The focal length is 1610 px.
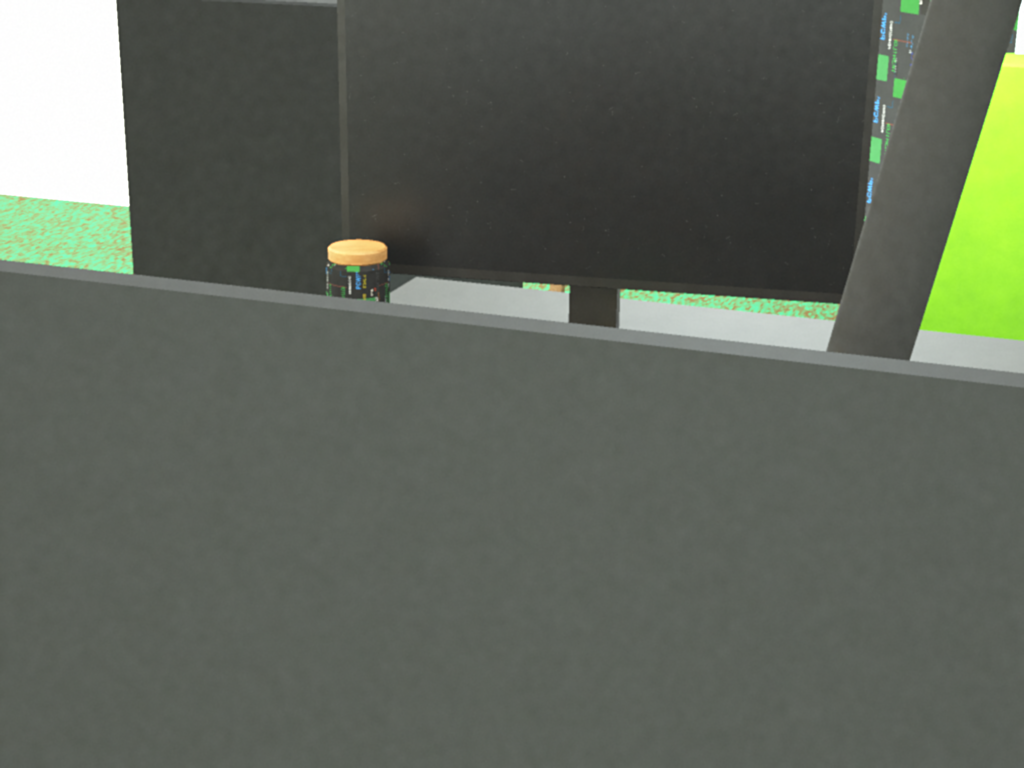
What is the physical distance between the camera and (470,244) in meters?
1.830

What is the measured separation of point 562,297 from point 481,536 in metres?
1.337

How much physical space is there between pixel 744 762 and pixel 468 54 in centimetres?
113.8

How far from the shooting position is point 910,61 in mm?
6191

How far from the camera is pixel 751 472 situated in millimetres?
728

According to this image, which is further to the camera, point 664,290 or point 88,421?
point 664,290

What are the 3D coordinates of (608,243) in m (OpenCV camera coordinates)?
(0.107, -0.156, 1.795)

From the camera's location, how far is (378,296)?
69.91 inches

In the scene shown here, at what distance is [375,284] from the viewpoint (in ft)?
5.803

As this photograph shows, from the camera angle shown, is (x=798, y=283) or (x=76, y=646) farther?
(x=798, y=283)

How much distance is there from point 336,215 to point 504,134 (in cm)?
63.9

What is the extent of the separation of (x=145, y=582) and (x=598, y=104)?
3.338 feet

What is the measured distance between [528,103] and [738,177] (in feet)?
0.796

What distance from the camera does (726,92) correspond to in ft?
5.631

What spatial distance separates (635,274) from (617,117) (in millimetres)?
176

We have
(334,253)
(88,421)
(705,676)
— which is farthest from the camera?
(334,253)

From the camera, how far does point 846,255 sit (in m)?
1.743

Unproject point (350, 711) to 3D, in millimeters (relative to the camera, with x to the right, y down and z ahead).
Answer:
(-84, 171, 844)

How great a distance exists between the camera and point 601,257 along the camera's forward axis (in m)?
1.802

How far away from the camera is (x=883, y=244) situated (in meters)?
1.234

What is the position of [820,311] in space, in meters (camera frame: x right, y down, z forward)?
(1.021, -0.240, 5.344)

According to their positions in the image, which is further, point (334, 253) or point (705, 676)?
point (334, 253)

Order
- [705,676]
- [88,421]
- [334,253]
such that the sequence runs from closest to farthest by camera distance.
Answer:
[705,676], [88,421], [334,253]
